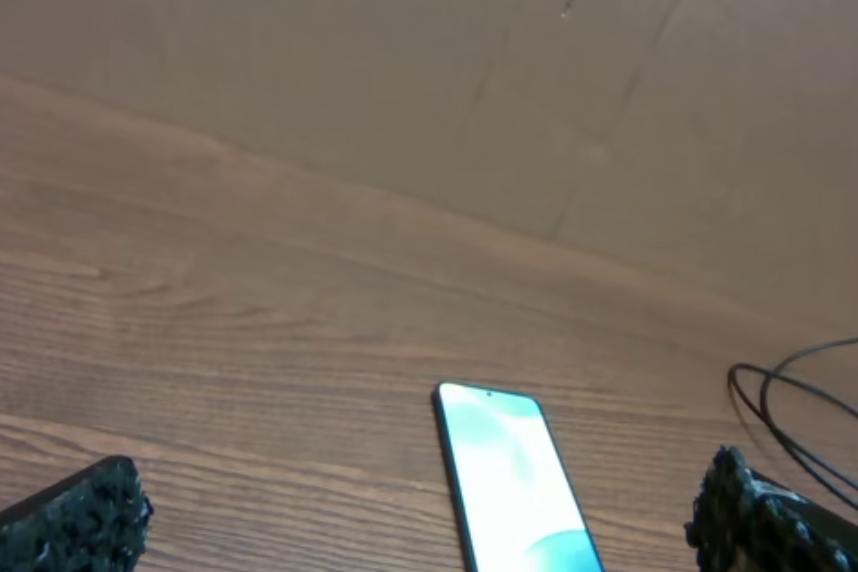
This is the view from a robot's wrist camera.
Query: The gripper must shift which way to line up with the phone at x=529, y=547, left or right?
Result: right
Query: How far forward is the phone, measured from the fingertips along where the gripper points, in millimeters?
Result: approximately 136 millimetres
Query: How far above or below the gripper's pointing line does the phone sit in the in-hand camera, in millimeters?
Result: down: 177 millimetres
